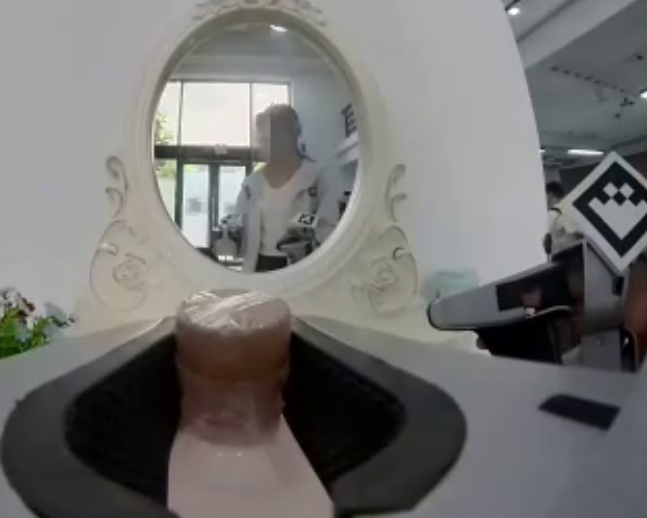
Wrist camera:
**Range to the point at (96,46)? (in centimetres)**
45 centimetres.

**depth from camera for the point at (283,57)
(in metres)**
0.60 metres.

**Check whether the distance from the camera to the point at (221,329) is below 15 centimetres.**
Yes.

